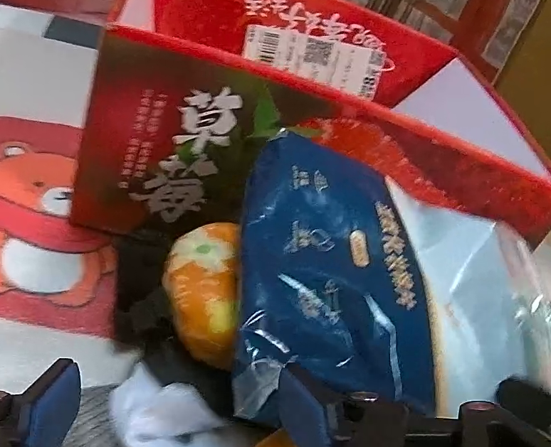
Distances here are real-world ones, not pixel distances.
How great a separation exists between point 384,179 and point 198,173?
0.324 feet

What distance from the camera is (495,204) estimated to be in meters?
0.32

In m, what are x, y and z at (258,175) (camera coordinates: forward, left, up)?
(0.232, 0.007, 0.021)

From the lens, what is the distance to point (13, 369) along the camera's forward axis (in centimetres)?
22.2

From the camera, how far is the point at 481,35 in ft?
2.43

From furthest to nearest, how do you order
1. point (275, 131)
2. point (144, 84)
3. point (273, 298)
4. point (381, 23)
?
point (381, 23) > point (275, 131) > point (144, 84) > point (273, 298)

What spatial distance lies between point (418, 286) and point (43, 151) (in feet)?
0.88

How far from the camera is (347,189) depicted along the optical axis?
0.23 metres

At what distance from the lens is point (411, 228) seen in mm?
247

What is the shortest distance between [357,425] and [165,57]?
7.78 inches

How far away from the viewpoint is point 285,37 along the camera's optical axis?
0.47 metres

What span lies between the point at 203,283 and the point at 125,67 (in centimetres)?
11.1

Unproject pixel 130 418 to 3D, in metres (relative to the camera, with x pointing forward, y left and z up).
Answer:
(0.187, 0.053, -0.074)

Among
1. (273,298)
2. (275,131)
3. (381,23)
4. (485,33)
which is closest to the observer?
(273,298)

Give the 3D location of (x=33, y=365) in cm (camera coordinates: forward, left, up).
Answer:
(22.8, 11.3, -6.8)

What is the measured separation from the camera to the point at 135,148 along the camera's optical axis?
272 millimetres

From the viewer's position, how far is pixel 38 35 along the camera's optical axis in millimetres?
476

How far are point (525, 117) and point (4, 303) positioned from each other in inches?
32.02

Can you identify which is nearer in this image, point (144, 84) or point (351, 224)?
point (351, 224)

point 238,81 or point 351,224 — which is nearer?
point 351,224

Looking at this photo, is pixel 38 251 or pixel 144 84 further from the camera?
pixel 38 251

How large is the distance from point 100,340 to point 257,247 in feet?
0.36

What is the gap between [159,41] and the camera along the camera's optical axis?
0.23 meters
